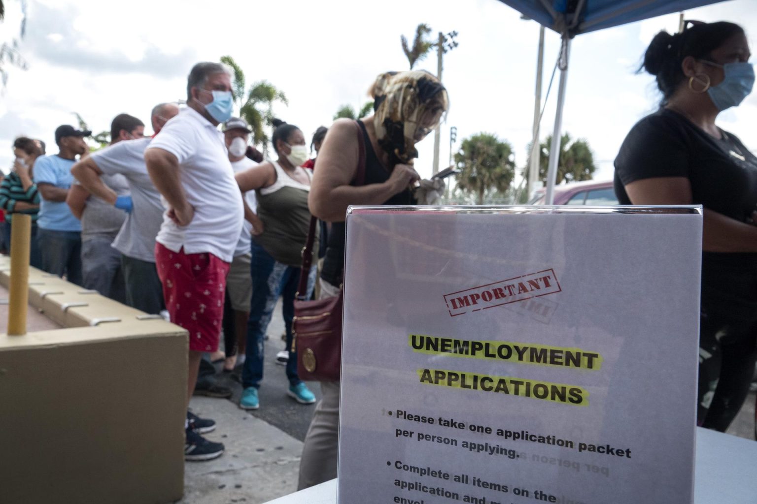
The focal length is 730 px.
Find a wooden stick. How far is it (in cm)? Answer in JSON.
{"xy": [19, 274], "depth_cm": 251.5}
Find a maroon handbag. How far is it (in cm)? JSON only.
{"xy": [321, 312], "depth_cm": 236.4}
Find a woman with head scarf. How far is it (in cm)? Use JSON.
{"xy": [365, 186], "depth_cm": 255.9}
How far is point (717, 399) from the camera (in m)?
2.542
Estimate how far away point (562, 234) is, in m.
1.205
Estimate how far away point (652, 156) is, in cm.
240.9
